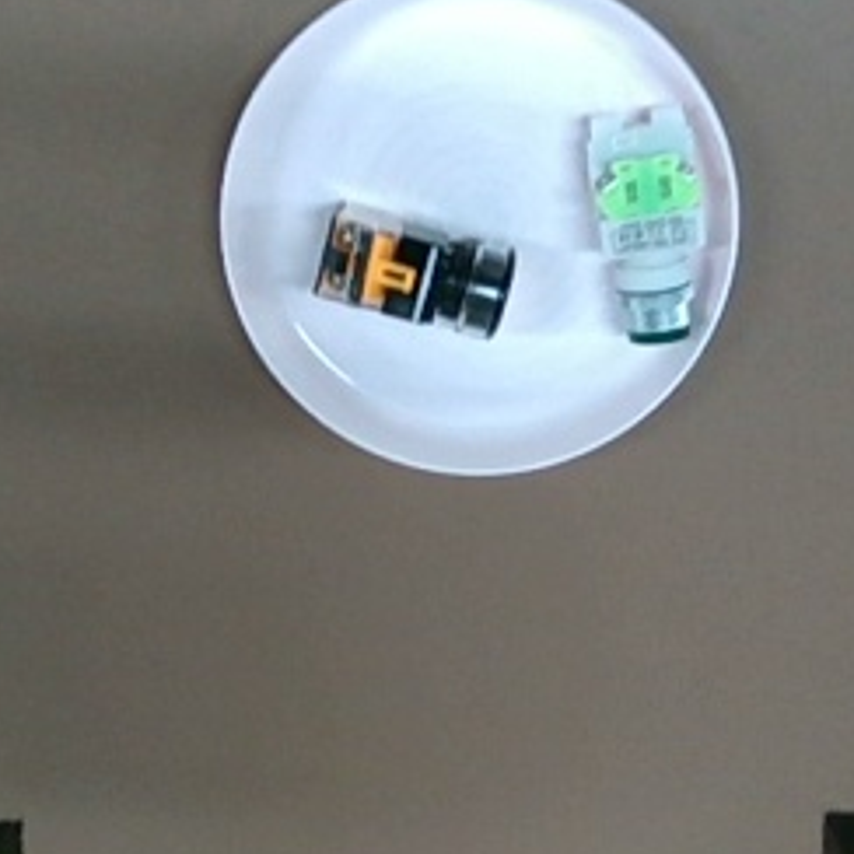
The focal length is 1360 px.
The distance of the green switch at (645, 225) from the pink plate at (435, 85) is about 3 in.
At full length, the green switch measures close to 3 in.
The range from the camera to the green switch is 18 in.
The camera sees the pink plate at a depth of 19 in.
